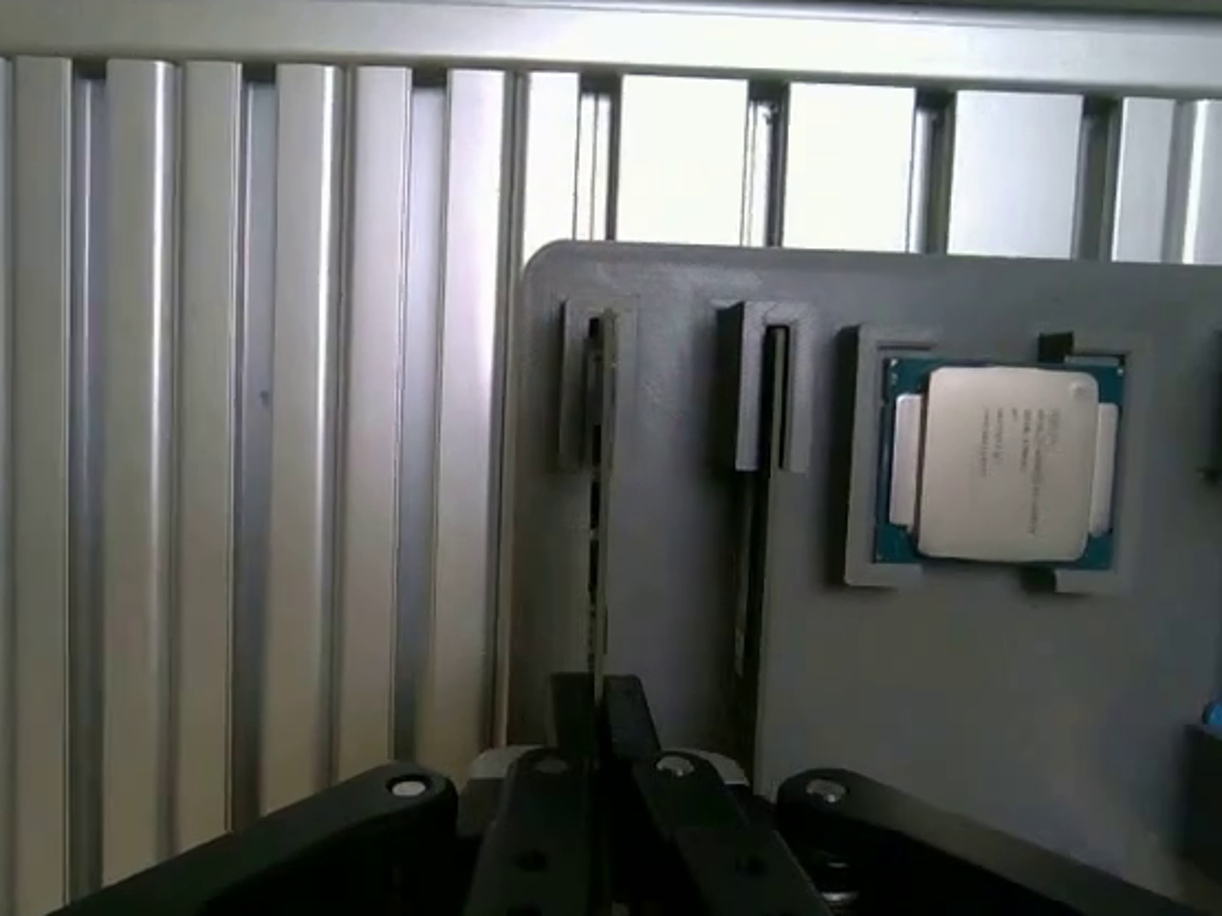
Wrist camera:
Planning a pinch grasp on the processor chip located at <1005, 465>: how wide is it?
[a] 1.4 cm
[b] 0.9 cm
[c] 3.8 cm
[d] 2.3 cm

[c]

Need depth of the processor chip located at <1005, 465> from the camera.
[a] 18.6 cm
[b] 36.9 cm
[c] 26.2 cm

[a]

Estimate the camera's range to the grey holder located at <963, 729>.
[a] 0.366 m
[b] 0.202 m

[b]

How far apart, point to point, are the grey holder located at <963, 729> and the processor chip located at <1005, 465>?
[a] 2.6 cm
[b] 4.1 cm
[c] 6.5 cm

[c]

